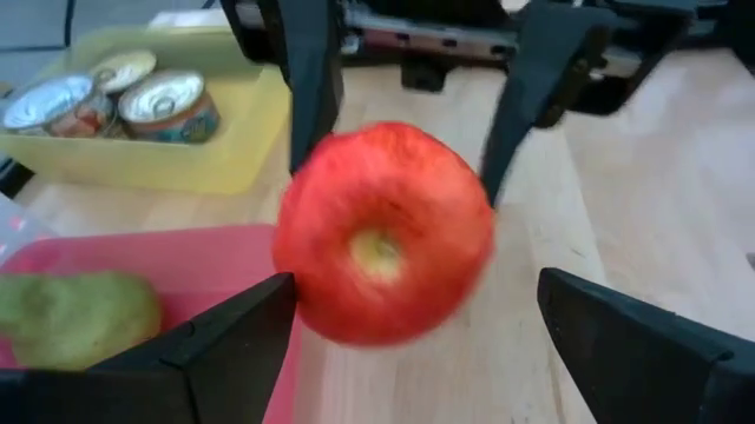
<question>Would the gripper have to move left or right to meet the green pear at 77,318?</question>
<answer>Left</answer>
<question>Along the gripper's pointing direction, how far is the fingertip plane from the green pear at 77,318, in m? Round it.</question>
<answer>About 0.09 m</answer>
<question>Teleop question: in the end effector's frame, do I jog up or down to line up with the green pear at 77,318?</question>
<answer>Down</answer>
